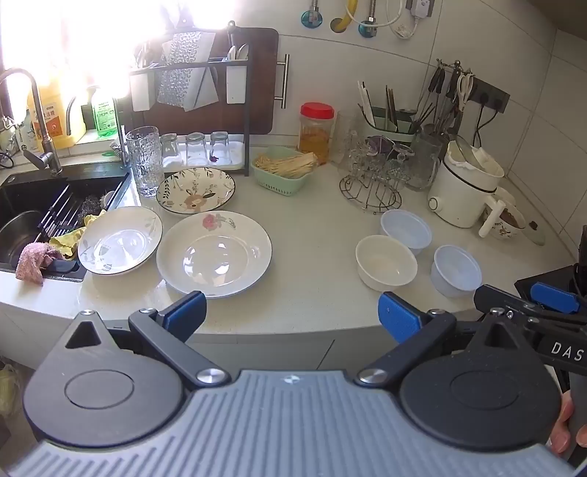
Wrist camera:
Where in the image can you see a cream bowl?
(385, 261)
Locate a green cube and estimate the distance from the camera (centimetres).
not in view
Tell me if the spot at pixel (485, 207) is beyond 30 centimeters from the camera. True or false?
true
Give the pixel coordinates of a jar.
(316, 132)
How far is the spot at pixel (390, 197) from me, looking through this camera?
around 68.1 centimeters
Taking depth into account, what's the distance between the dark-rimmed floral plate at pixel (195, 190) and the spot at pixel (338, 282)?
around 38.8 centimeters
